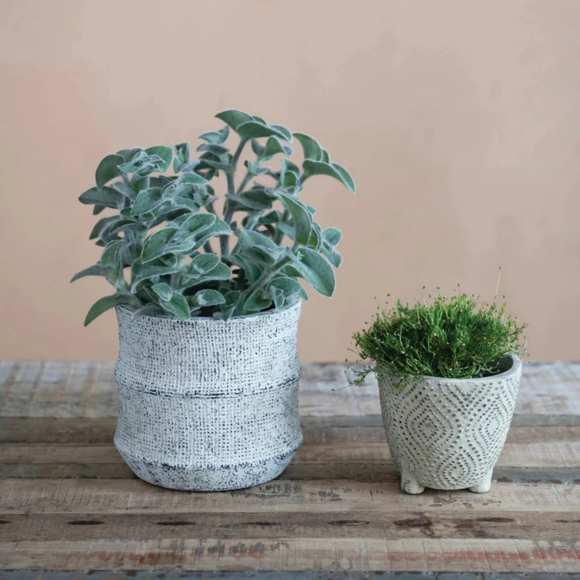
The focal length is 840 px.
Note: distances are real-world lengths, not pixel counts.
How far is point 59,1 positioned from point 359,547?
1316 millimetres

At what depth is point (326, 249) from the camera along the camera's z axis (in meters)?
0.90

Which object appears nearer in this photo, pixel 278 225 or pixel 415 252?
pixel 278 225

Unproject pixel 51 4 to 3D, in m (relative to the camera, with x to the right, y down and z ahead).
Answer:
(-0.47, -0.56, 1.66)

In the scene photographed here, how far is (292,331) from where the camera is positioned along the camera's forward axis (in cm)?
88

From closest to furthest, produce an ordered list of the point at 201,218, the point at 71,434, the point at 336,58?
1. the point at 201,218
2. the point at 71,434
3. the point at 336,58

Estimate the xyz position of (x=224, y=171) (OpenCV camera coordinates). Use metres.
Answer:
(-0.07, -0.13, 0.93)

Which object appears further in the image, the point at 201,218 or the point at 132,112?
the point at 132,112

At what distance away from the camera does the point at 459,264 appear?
1.85m

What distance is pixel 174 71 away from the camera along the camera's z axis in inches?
66.7

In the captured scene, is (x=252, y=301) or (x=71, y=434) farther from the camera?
(x=71, y=434)

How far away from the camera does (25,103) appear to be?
5.61ft

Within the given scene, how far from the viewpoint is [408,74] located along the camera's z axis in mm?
1725

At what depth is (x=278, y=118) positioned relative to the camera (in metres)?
1.74

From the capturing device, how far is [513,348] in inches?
33.9

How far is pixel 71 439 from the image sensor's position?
1.01 metres

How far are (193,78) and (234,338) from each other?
1001 millimetres

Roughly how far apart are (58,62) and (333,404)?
3.23 feet

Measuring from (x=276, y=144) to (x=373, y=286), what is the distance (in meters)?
0.99

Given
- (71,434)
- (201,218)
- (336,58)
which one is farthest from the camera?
(336,58)

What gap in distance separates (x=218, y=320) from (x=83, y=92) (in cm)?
104

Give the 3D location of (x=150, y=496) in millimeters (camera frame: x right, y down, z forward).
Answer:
(-143, 211, 862)

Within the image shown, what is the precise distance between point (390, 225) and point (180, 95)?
1.69 feet
